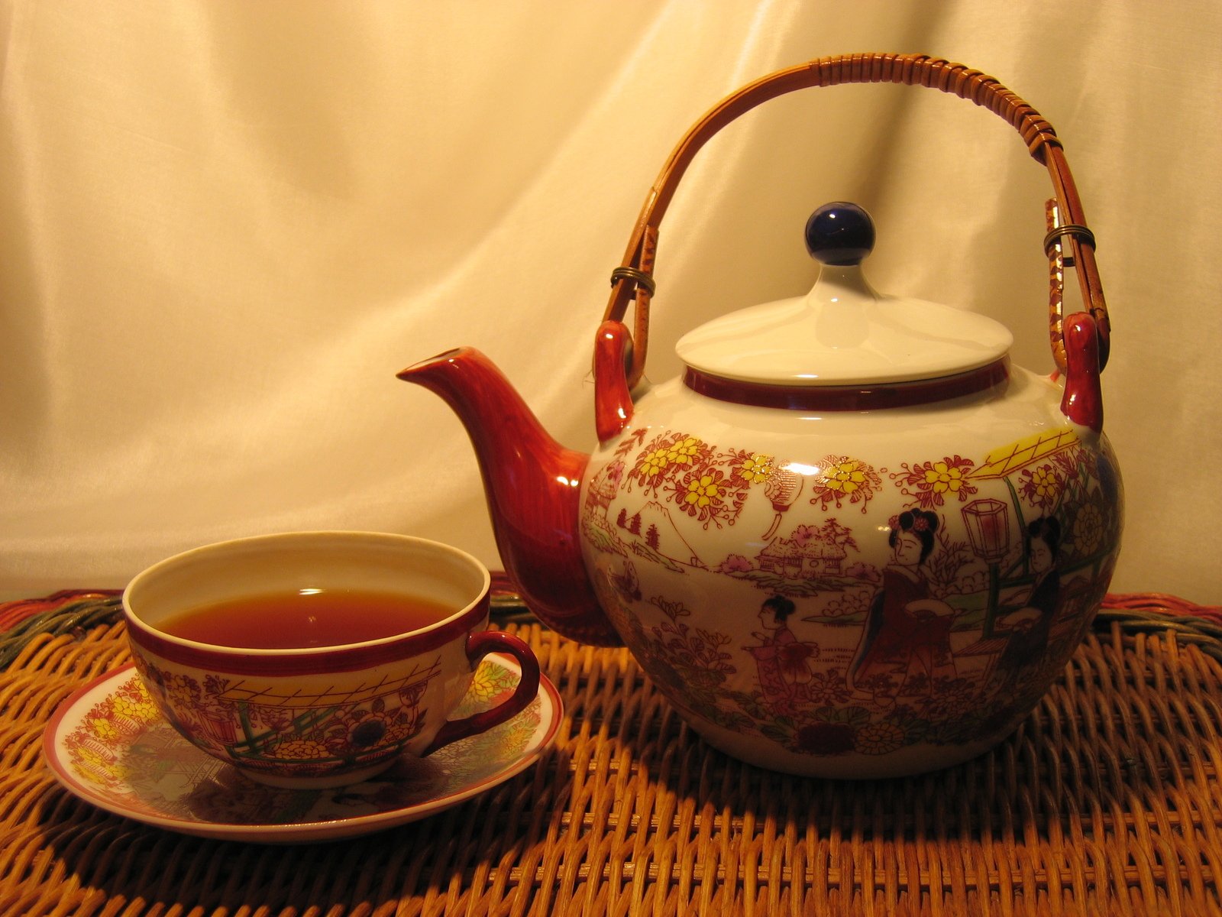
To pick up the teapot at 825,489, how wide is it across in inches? 7.9 inches
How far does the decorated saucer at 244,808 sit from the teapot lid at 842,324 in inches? 8.7 inches
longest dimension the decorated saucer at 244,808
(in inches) 5.6 inches
